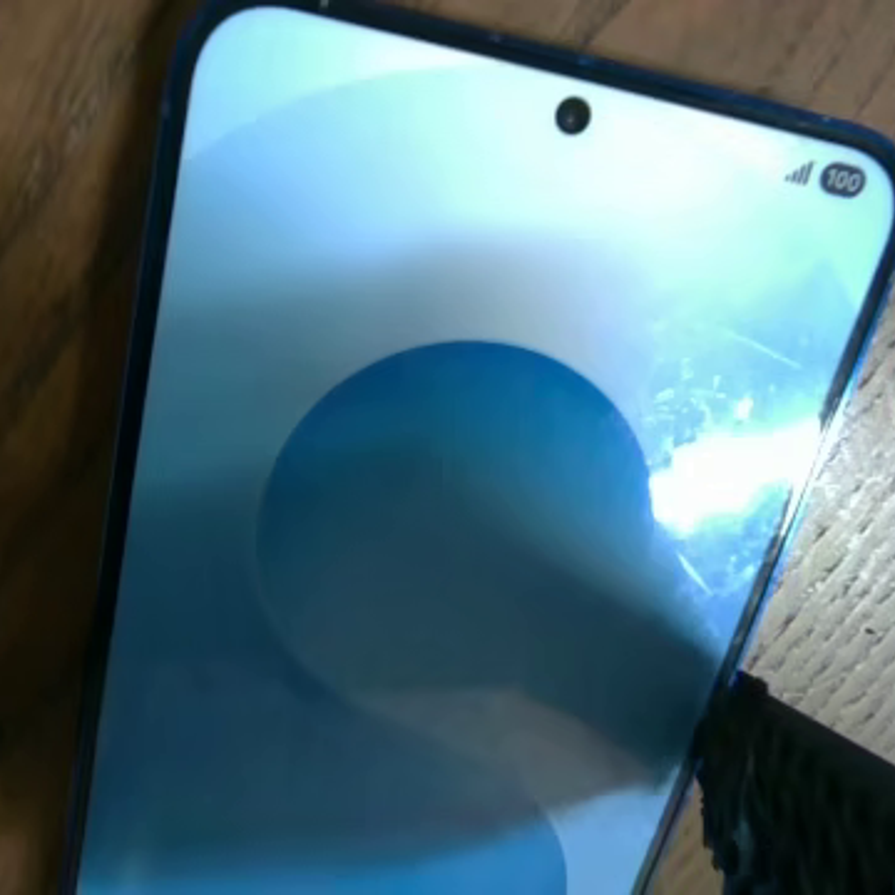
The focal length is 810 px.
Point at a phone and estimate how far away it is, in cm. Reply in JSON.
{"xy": [520, 259], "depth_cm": 8.6}
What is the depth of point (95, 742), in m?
0.098
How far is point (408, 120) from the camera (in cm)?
8.2
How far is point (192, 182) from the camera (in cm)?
8.2
